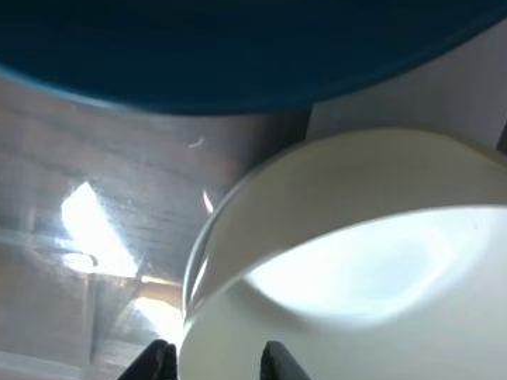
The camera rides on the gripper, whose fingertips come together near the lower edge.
(1) In the image from the wrist camera, what shift lines the gripper up on the blue bowl seen at column 165, row 35?
Solution: 1.1 cm to the left, then 6.4 cm up
(2) Find the left/right offset of the white bowl seen at column 390, row 255 relative to the tips of the gripper.
Solution: 7.3 cm to the right
(3) What advance is still needed to bring the fingertips level with the white bowl seen at column 390, row 255?
Solution: 9.2 cm
(4) Report the depth value at the blue bowl seen at column 165, row 35.
Solution: 10.6 cm
